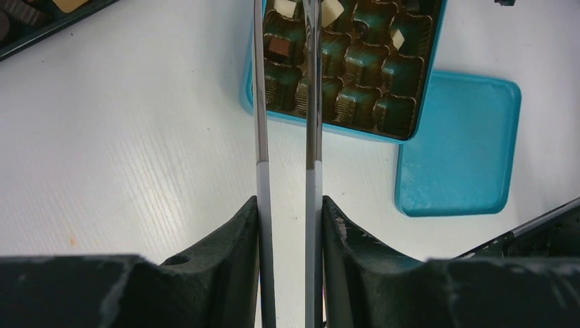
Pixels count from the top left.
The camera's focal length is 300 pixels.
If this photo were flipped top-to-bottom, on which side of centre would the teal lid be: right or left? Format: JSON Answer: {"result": "right"}
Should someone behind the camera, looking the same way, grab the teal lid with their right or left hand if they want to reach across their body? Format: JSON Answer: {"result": "left"}
